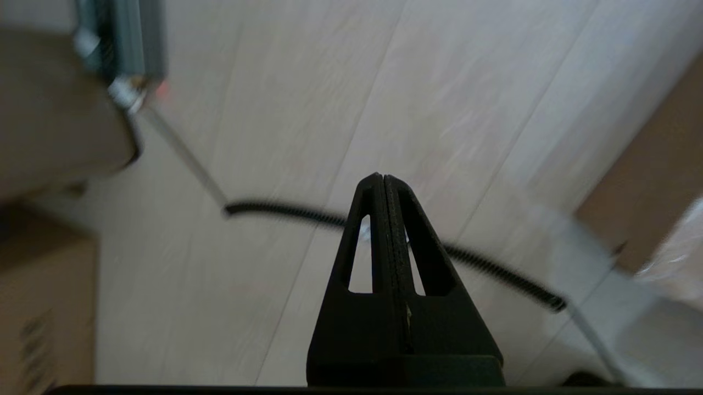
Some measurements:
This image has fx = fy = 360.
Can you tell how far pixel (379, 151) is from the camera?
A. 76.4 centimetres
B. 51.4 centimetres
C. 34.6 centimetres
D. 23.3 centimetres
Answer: B
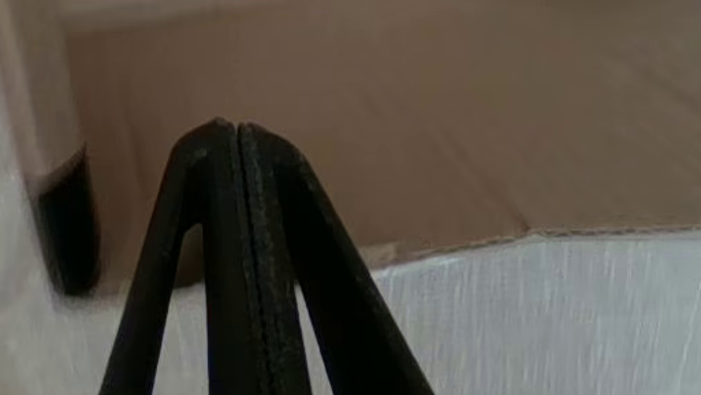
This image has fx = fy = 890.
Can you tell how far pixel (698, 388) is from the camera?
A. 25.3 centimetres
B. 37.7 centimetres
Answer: B
